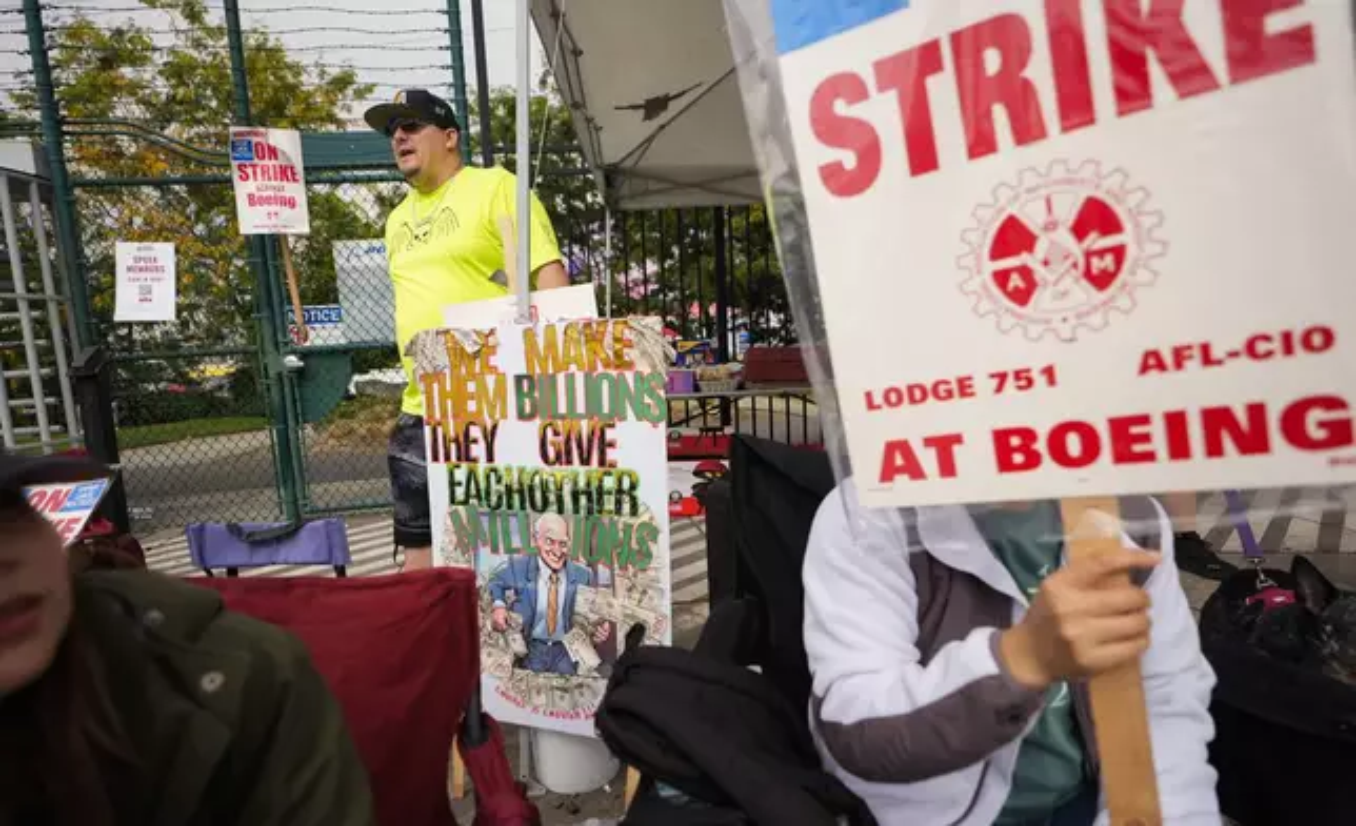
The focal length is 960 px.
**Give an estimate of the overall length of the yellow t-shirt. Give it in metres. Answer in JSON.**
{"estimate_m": 0.73}

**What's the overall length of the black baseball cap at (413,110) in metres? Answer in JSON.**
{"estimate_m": 0.25}

